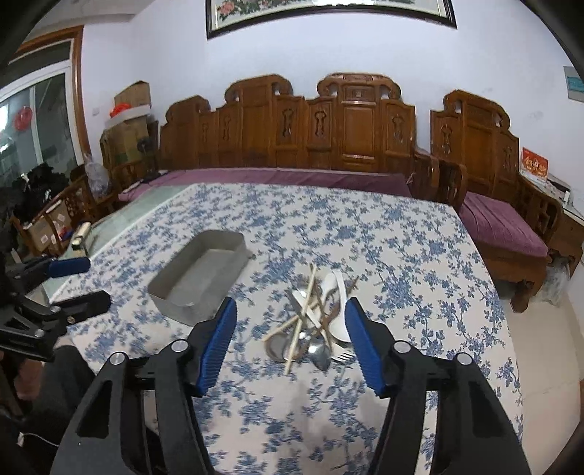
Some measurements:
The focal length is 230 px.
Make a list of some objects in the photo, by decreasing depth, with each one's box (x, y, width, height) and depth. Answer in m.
cardboard box: [100, 116, 49, 54]; 1.444 m
cardboard box: [114, 81, 37, 26]; 1.427 m
wooden sofa: [160, 73, 279, 127]; 1.186 m
gray metal tray: [147, 230, 104, 96]; 0.404 m
metal spoon: [264, 333, 25, 30]; 0.295 m
metal spoon: [308, 334, 24, 38]; 0.288 m

